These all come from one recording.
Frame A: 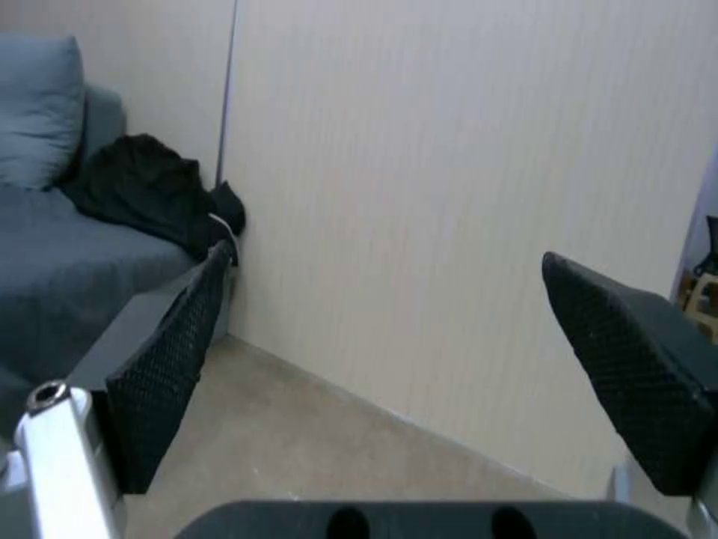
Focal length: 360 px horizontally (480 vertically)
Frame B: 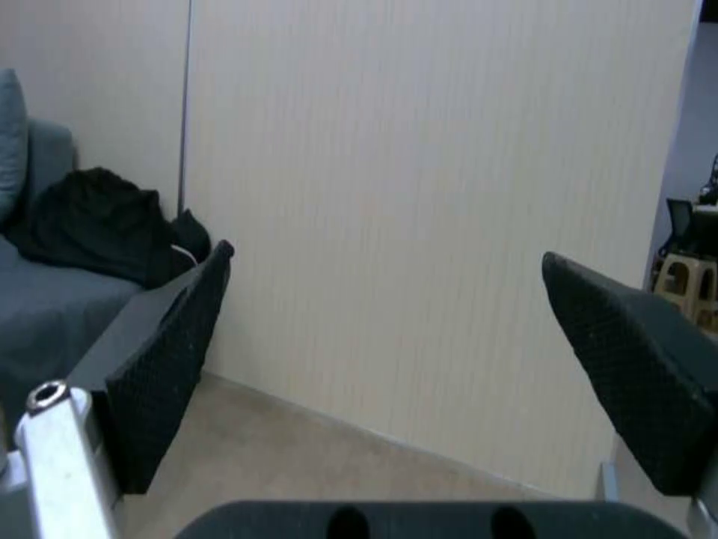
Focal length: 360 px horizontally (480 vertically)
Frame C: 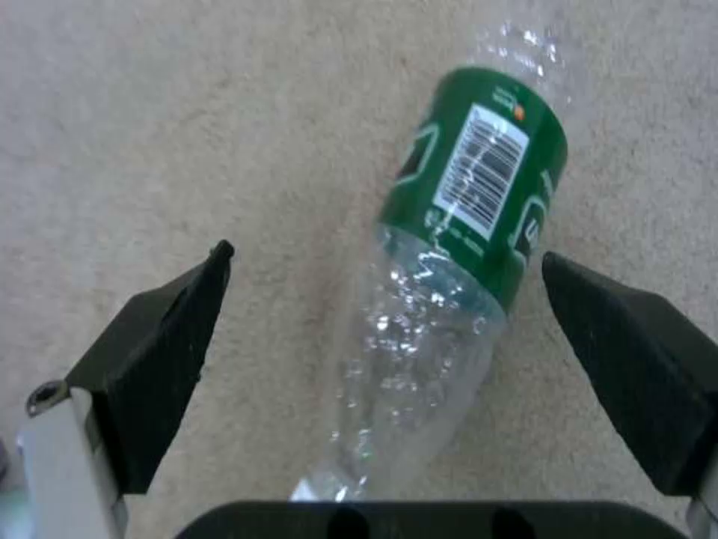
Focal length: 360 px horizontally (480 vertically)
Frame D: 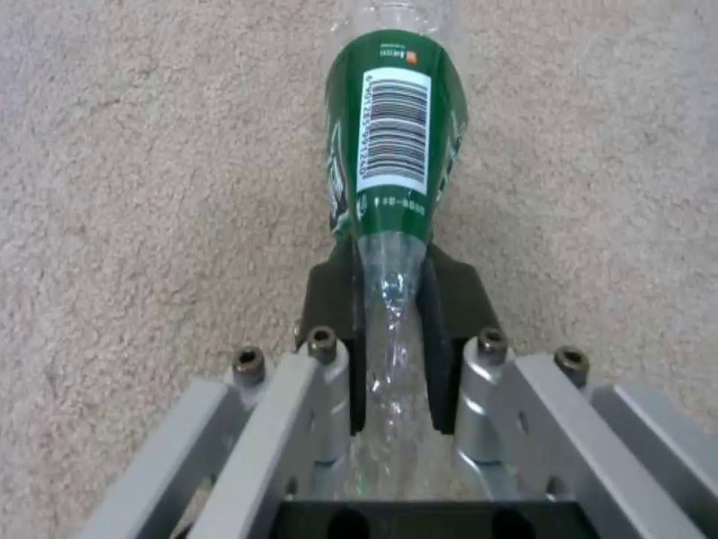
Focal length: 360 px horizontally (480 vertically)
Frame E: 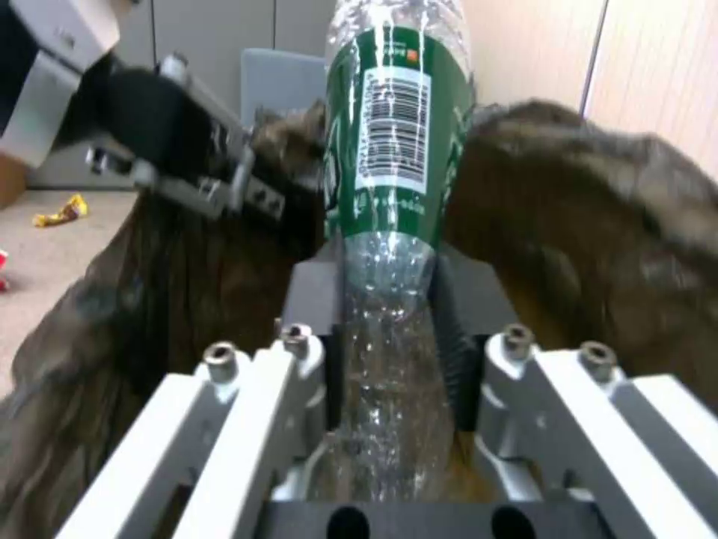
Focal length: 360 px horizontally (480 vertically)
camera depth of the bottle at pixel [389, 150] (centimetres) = 12.1
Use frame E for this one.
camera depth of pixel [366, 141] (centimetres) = 12.3
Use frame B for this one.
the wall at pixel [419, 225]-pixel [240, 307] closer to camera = wall at pixel [419, 225]
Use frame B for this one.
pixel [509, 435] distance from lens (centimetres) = 98.2
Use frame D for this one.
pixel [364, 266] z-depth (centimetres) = 12.0
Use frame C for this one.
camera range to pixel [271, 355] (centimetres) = 18.6
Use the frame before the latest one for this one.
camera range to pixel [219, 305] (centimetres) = 17.6
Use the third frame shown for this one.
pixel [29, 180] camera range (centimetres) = 20.1
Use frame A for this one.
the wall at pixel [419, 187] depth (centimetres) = 102.8
